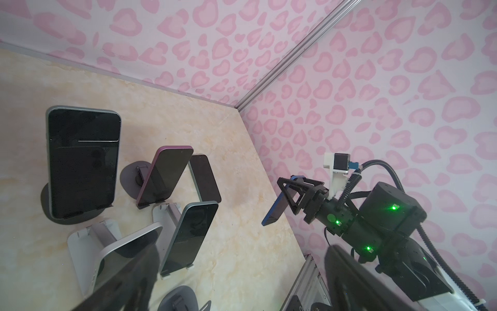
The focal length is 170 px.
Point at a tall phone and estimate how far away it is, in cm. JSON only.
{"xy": [83, 131], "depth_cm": 21.5}
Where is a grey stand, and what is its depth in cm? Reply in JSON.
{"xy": [88, 240], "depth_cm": 27.2}
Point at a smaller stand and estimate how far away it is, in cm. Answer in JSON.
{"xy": [133, 173], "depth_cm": 37.6}
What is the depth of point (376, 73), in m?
0.597
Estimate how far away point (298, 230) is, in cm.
78.9
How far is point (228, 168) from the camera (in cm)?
61.6
